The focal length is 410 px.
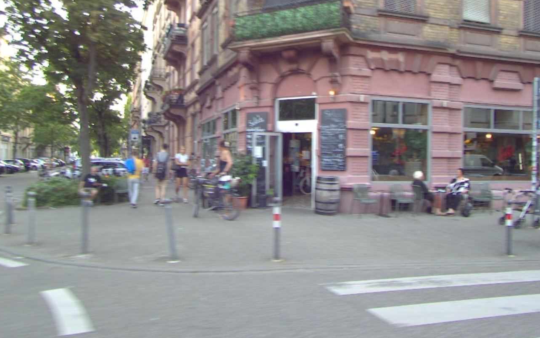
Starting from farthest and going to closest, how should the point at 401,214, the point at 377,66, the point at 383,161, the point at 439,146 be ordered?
the point at 383,161 > the point at 439,146 > the point at 377,66 > the point at 401,214

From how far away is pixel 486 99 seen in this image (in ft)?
43.4

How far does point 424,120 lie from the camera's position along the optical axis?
40.4ft

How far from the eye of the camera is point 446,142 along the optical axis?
41.7ft

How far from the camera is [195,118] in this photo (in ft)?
65.2

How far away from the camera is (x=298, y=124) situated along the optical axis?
1207 cm

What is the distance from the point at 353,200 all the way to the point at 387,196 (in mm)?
1151

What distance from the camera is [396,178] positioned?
11930mm

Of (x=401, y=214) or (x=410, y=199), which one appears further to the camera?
(x=410, y=199)

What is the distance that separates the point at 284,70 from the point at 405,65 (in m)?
3.38

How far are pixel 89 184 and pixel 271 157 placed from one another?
6.00 m

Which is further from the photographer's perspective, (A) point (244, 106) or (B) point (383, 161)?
(B) point (383, 161)

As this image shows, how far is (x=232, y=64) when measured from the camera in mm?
13417

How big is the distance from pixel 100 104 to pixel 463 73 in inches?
1394

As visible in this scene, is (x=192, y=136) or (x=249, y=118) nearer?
(x=249, y=118)

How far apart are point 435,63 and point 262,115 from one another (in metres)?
5.19

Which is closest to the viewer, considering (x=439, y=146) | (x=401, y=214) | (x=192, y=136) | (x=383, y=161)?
(x=401, y=214)

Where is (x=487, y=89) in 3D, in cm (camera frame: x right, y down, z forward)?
(667, -238, 1332)

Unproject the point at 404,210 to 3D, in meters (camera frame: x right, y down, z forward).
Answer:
(3.58, 1.05, 11.50)

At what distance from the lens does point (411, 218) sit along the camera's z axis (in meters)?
10.3

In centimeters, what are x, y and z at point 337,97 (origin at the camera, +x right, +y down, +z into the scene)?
(180, -185, 1132)

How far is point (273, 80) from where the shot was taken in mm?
12155

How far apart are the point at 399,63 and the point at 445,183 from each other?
3.49 m
